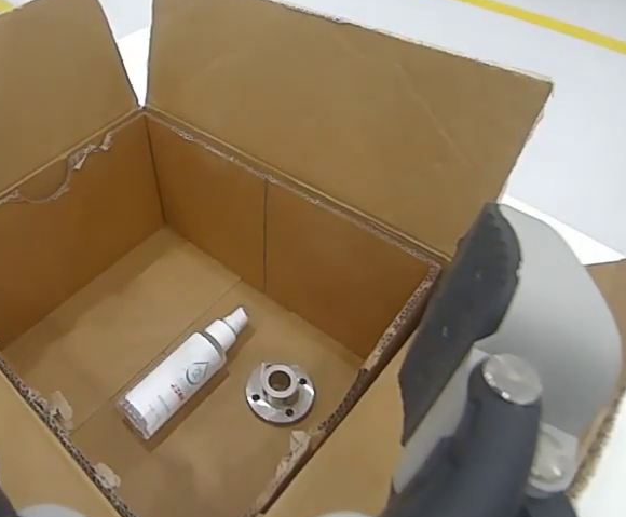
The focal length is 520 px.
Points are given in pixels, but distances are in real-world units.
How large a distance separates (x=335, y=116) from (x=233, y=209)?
151 mm

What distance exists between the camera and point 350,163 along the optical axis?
370mm

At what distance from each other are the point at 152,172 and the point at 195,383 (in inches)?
8.61

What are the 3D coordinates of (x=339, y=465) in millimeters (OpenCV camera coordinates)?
(10, 98, 258)

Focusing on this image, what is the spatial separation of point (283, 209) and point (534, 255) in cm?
33.6

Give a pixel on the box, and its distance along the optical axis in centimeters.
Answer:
[206, 202], 49.1 centimeters

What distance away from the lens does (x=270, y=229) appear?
1.484ft

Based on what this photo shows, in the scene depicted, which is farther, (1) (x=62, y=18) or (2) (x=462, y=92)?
(1) (x=62, y=18)

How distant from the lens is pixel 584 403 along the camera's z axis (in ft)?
0.29

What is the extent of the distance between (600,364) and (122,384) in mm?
426

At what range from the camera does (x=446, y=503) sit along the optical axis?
72 mm

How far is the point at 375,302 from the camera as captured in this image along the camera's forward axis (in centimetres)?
41.9

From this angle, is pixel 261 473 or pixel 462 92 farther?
pixel 261 473

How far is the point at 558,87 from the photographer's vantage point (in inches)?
74.20

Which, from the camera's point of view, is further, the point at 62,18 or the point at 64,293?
the point at 64,293

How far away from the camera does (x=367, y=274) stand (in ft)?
1.33

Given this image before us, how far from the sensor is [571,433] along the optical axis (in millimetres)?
90

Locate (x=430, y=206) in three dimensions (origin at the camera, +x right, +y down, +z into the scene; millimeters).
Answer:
(71, -32, 346)
